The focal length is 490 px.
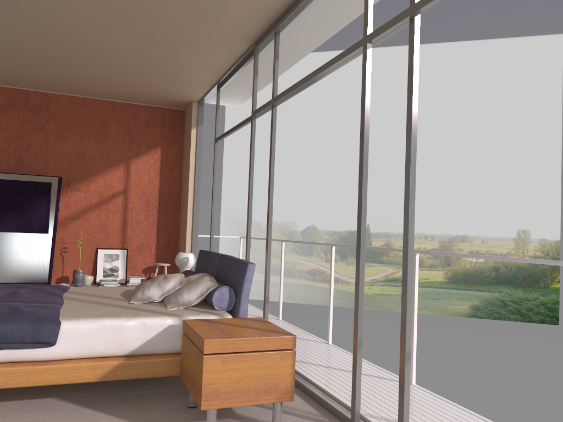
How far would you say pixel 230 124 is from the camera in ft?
85.1

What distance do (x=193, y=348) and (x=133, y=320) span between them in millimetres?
577

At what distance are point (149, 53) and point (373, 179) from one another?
62.1ft

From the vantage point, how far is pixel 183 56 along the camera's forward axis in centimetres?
563

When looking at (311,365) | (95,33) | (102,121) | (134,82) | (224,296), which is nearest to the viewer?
(224,296)

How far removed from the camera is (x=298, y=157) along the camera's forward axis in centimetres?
2471

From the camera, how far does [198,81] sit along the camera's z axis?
21.4 feet

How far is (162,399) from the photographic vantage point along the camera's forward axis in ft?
11.0

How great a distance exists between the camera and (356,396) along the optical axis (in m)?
2.94

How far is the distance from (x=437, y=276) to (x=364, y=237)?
20.7 meters

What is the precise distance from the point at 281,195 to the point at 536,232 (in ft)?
38.7

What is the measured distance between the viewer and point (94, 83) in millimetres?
6821

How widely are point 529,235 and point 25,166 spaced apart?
20440 millimetres

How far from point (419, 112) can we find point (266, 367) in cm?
2197

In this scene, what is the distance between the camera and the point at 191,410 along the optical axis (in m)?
3.16

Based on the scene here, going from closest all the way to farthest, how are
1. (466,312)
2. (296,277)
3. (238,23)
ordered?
(238,23) < (466,312) < (296,277)

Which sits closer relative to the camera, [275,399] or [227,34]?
[275,399]

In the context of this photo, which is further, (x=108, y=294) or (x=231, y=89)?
(x=231, y=89)

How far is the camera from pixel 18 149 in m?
7.18

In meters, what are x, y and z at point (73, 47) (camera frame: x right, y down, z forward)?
(-2.34, -1.84, 5.47)

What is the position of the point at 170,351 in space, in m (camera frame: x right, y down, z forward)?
(-0.76, 0.97, 3.35)

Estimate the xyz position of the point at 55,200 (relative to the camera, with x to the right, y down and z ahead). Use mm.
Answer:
(-3227, -145, 6972)

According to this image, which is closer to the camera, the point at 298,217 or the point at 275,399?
the point at 275,399
